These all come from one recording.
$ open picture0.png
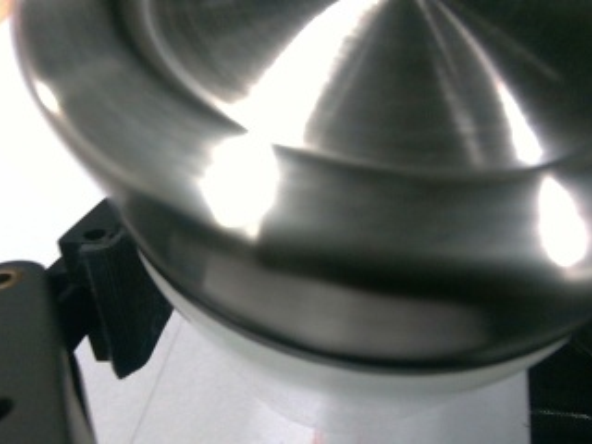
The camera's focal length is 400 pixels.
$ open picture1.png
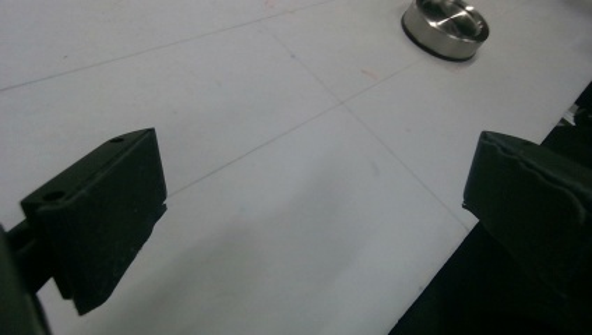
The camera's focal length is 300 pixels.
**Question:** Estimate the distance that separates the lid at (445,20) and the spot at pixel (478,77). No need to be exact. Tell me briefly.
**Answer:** Looks like 6 centimetres.

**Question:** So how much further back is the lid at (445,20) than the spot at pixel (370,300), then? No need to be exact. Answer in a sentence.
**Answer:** Depth difference is 12 centimetres.

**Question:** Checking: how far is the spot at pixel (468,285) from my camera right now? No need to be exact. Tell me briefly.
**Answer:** Close to 15 centimetres.

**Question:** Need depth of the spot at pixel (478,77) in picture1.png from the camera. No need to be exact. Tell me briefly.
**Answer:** Looks like 25 centimetres.

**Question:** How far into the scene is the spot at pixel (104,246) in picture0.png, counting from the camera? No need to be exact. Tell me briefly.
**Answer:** 8 centimetres, roughly.

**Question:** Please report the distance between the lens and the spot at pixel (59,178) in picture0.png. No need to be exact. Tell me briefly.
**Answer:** 31 centimetres.

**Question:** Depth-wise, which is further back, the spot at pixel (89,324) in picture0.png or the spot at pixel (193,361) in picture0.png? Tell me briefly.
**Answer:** The spot at pixel (193,361) in picture0.png.

